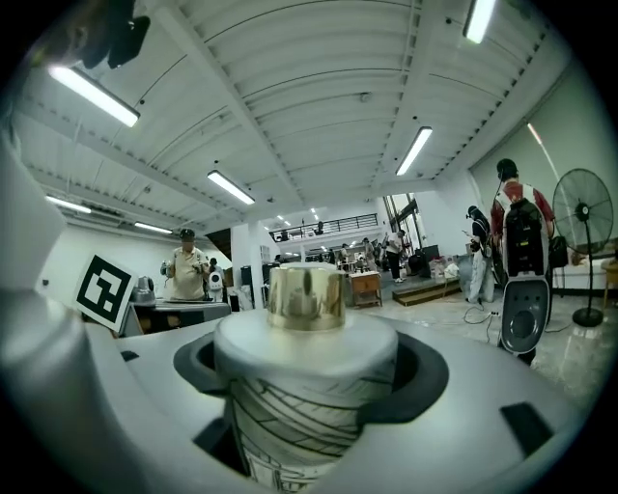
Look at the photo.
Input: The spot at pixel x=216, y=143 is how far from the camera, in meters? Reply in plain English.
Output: About 1.57 metres.
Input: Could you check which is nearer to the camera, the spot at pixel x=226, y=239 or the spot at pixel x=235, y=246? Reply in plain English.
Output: Should be the spot at pixel x=235, y=246.
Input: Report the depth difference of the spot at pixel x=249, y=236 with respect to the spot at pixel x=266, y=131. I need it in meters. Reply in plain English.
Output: Around 2.37 metres deeper.
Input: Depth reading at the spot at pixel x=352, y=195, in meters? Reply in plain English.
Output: That's 3.62 metres.
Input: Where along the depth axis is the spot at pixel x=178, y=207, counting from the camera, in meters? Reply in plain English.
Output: Somewhere near 2.92 metres.
